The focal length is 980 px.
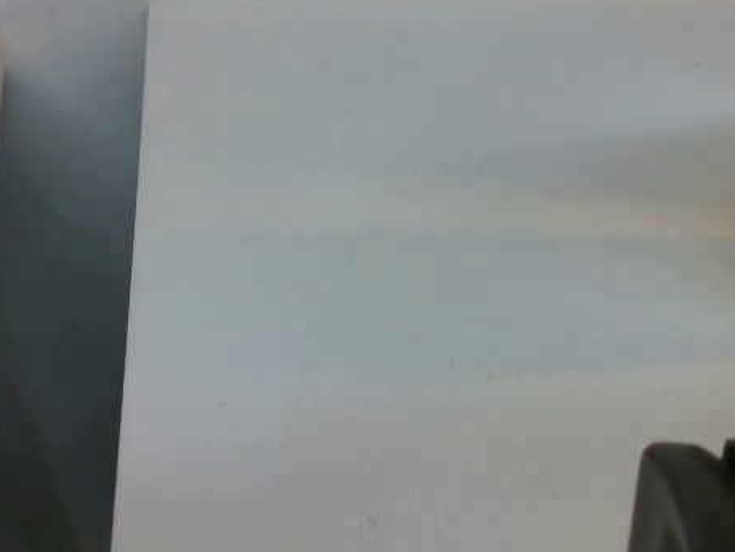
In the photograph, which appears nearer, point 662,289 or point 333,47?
point 662,289

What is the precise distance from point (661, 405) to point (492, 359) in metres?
0.057

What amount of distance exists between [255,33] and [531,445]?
327 millimetres

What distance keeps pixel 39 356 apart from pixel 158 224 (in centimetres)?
40.6

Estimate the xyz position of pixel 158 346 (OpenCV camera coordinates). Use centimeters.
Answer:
(-7.8, 2.6, 36.2)

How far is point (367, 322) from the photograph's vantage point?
36.7 centimetres

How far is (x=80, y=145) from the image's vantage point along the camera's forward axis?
0.669 m

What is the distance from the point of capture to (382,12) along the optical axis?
0.567m

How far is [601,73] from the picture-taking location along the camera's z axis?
50.0 centimetres

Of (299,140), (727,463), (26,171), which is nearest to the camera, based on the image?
(727,463)

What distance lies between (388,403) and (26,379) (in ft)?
1.770

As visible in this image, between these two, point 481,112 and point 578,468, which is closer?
point 578,468

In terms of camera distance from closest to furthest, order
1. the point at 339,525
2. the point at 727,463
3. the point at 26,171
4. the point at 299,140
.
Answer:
1. the point at 727,463
2. the point at 339,525
3. the point at 299,140
4. the point at 26,171

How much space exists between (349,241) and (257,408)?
0.319ft

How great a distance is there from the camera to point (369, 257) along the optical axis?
0.397 metres

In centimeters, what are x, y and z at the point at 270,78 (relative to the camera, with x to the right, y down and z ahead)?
(-5.2, -10.5, 51.7)

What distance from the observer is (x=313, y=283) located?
0.386 m

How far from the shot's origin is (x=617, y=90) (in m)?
0.487

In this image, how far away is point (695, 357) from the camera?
1.135 feet

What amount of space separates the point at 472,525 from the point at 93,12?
0.448 m

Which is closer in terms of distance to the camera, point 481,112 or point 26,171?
point 481,112

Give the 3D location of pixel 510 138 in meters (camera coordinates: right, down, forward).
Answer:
(0.066, -0.064, 0.459)

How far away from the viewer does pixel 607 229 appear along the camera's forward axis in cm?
40.3
